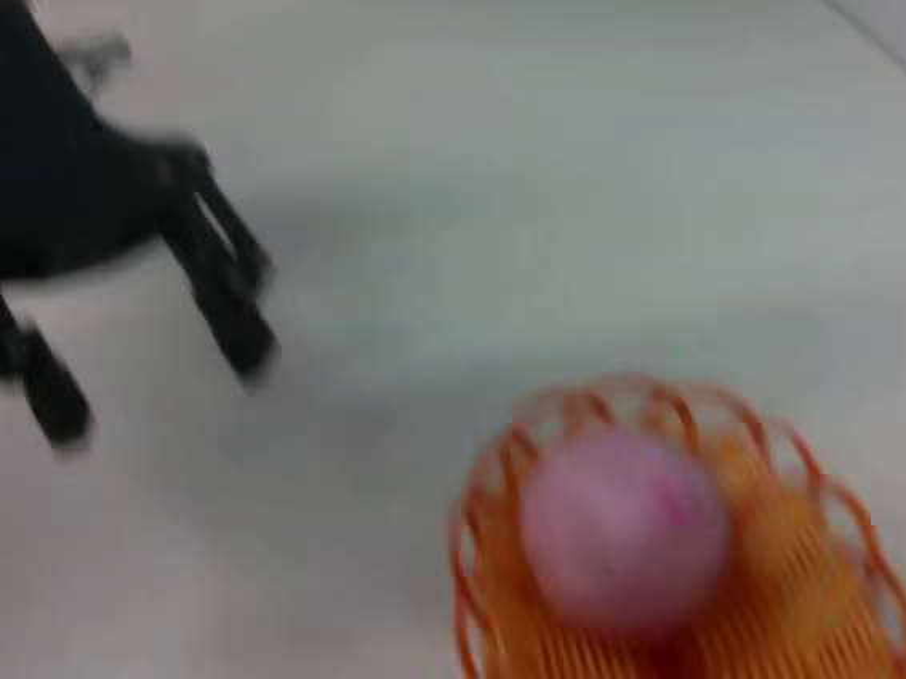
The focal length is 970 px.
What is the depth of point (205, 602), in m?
0.32
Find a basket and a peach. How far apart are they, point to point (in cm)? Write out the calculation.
Basket: pixel (815, 582), depth ≈ 29.6 cm
Peach: pixel (625, 535), depth ≈ 27.3 cm
Difference across the image ≈ 6.3 cm
Depth difference = 29.6 - 27.3 = 2.3 cm
Straight-line distance = √(difference across the image² + depth difference²) = √(6.3² + 2.3²) = 6.7 cm
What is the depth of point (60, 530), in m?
0.34
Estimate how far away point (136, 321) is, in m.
0.42
